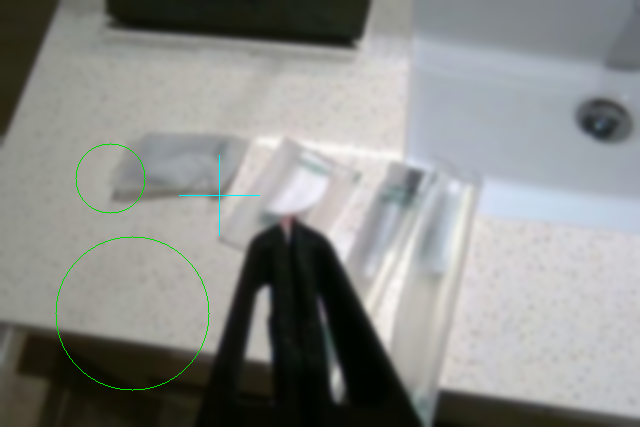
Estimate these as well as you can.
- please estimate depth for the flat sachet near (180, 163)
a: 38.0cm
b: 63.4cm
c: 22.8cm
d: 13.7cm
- a
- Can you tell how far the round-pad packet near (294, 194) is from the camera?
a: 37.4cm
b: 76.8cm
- a
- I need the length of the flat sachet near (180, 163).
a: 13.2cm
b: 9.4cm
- b
